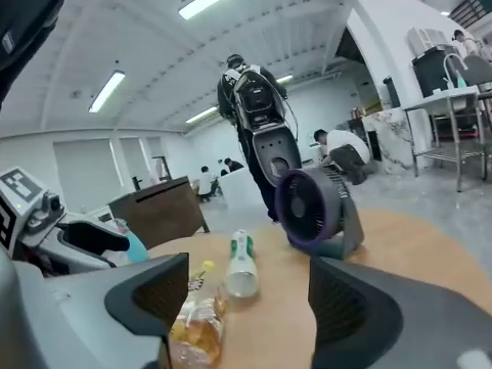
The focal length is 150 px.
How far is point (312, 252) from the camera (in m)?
0.296
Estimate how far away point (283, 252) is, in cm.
34.6
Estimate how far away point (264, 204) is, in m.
2.264
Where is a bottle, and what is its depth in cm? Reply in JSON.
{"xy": [240, 268], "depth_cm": 25.2}
